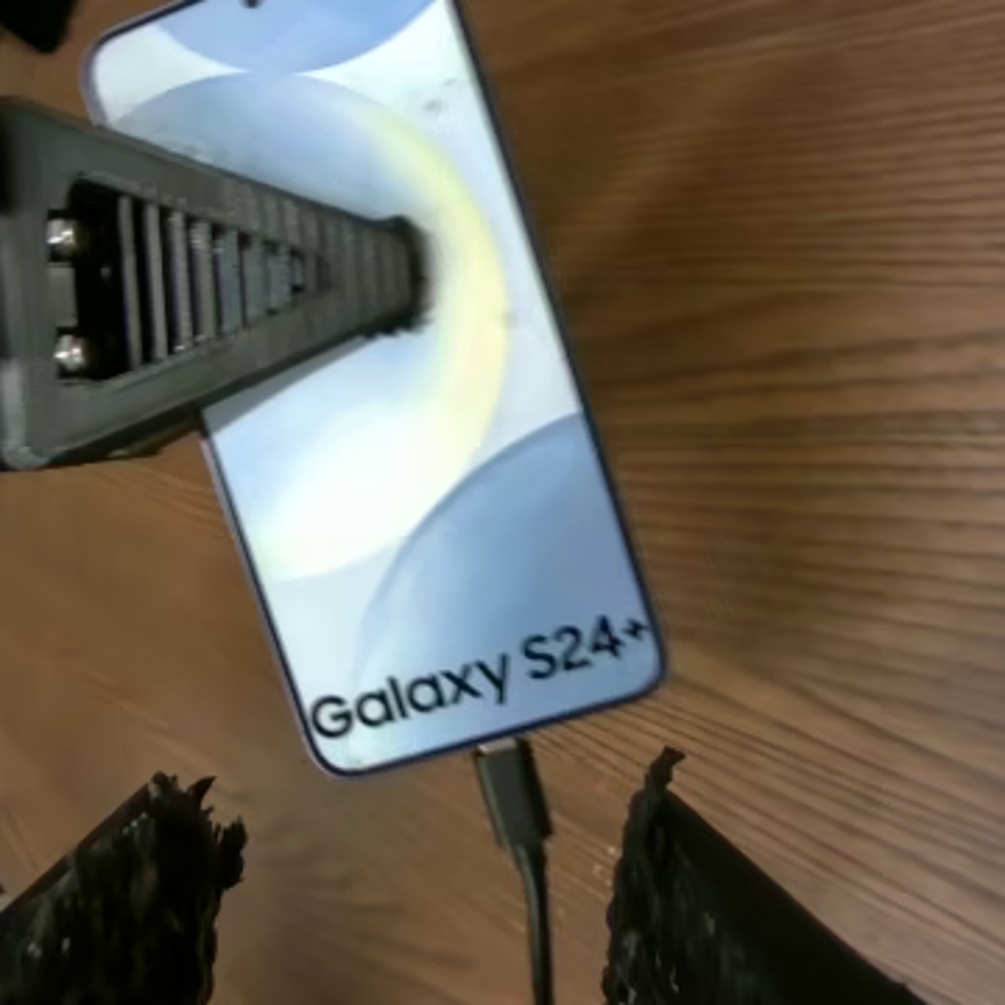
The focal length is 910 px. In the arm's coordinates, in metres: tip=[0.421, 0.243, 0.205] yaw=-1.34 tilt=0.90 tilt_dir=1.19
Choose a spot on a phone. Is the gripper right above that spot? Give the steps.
Phone: at (408, 462)
Going straight down, the gripper lands at: (999, 653)
Offset right in the picture: about -0.058 m
Offset up in the picture: about 0.045 m
Picture right, in the arm's axes = (cos(yaw), sin(yaw)) = (cos(-1.34), sin(-1.34)) = (0.229, -0.973)
Picture up, in the arm's axes = (-sin(yaw), cos(yaw)) = (0.973, 0.229)
Move = offset right * picture right + offset up * picture up = -0.058 * (0.229, -0.973) + 0.045 * (0.973, 0.229) = (0.031, 0.067) m
Goal = tip + move = (0.421, 0.243) + (0.031, 0.067) = (0.452, 0.310) m
Distance to move = sqrt(0.031^2 + 0.067^2) = 0.074 m
Lined up (within 0.02 m)? 0.074 >= 0.02, so no
